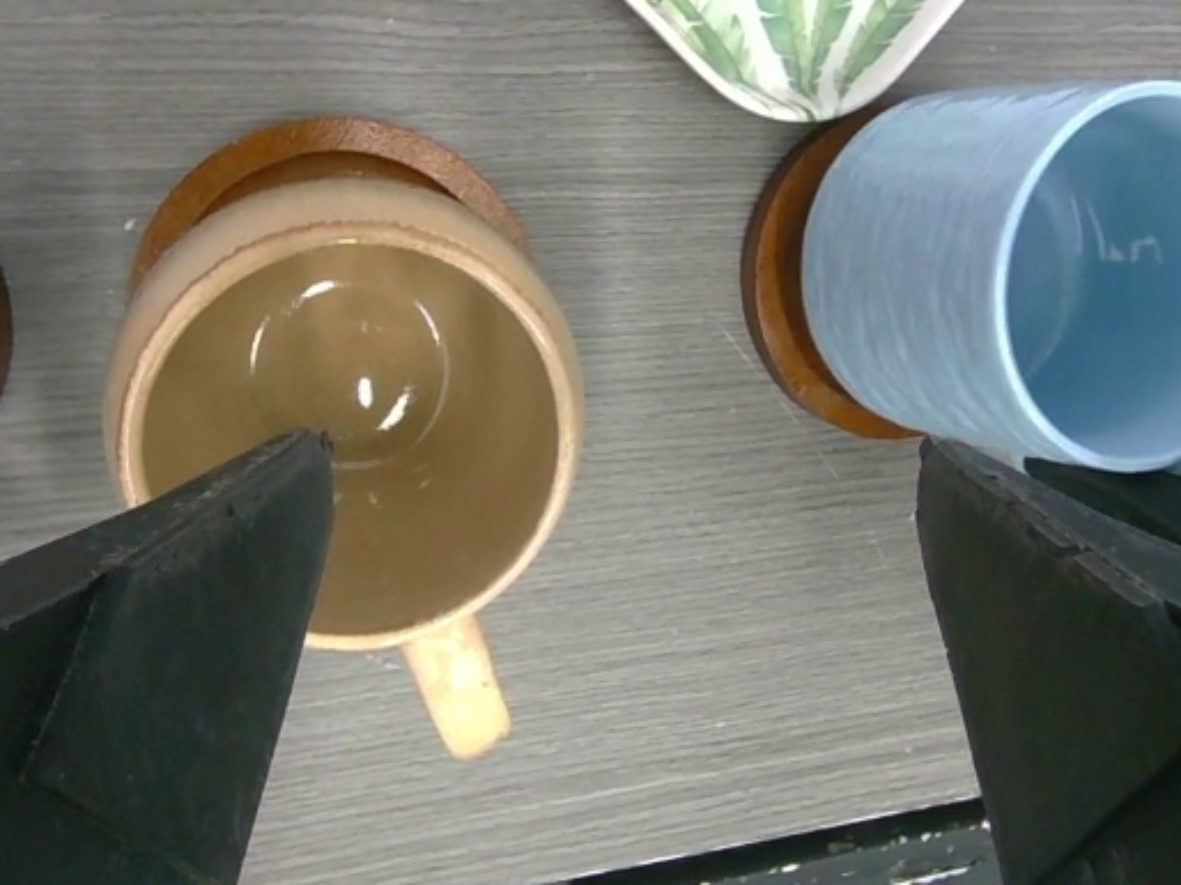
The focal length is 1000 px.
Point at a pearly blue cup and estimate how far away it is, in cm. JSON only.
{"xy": [1055, 231], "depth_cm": 31.0}
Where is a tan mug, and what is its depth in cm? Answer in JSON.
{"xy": [343, 309], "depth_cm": 26.5}
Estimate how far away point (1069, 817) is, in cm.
9.8
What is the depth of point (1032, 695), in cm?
10.7
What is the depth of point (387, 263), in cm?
26.3
